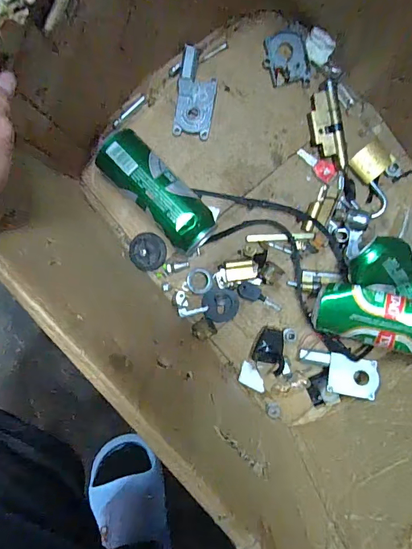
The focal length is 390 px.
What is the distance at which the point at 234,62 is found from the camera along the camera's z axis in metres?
0.514

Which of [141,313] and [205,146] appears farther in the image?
[205,146]

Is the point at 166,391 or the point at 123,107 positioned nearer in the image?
the point at 166,391

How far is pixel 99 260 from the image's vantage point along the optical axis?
15.69 inches

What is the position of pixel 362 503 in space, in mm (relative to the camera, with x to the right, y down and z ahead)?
(141, 207, 352)

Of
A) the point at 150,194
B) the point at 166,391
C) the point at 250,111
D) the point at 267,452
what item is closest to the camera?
the point at 166,391

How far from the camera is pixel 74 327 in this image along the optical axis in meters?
0.237

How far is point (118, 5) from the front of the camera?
37.0 centimetres

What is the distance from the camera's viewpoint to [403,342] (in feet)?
1.520

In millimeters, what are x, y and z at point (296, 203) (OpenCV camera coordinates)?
(125, -98, 540)

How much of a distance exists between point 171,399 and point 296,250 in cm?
32.0

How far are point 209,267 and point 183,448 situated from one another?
0.320 m

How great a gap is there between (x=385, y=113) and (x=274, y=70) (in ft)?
0.523

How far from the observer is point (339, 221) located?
0.535 m

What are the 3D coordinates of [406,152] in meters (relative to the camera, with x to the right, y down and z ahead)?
(0.274, -0.168, 0.535)

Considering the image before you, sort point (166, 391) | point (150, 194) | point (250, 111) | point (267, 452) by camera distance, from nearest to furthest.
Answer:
point (166, 391), point (267, 452), point (150, 194), point (250, 111)

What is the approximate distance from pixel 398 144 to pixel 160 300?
38.7cm

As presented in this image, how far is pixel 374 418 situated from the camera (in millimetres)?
474

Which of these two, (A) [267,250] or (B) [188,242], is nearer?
(B) [188,242]

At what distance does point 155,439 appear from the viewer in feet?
0.749

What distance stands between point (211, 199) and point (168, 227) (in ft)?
0.289

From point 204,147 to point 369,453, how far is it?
0.415 m

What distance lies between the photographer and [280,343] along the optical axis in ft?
1.727
